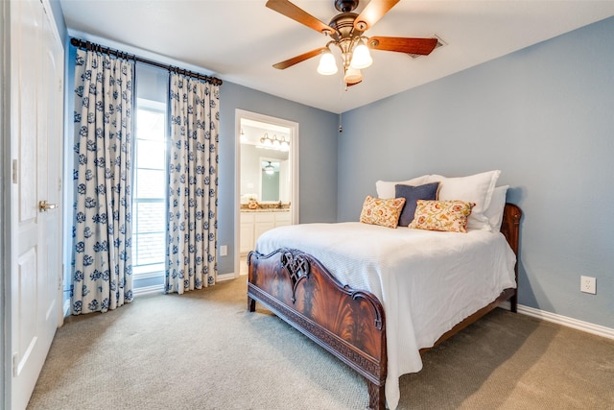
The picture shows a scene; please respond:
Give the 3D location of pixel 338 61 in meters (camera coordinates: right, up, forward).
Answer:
(0.32, 1.46, 2.72)

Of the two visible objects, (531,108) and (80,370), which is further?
(531,108)

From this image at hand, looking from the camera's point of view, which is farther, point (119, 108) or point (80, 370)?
point (119, 108)

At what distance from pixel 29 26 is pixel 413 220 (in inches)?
111

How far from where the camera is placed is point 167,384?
1447mm

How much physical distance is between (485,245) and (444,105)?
5.78 ft

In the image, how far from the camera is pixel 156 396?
4.46 ft

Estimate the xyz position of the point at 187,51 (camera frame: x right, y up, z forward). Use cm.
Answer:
(-116, 149, 259)

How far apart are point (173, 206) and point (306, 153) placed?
2.04m

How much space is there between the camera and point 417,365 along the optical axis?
1.31m

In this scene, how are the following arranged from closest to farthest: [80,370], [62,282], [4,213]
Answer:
[4,213]
[80,370]
[62,282]

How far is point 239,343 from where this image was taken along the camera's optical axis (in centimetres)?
187

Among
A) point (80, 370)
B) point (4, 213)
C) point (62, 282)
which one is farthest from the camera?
point (62, 282)

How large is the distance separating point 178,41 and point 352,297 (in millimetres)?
2635

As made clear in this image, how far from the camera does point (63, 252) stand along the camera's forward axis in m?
2.20

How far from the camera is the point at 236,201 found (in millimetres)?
3301

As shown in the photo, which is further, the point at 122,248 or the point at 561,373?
the point at 122,248

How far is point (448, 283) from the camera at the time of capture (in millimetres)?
1635

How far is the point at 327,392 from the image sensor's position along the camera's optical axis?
1403mm

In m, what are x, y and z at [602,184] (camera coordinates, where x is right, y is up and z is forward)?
(2.28, 0.16, 2.05)

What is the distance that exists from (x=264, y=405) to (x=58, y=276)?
1.85 m

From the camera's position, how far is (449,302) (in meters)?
1.64

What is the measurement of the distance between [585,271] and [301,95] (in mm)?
3417
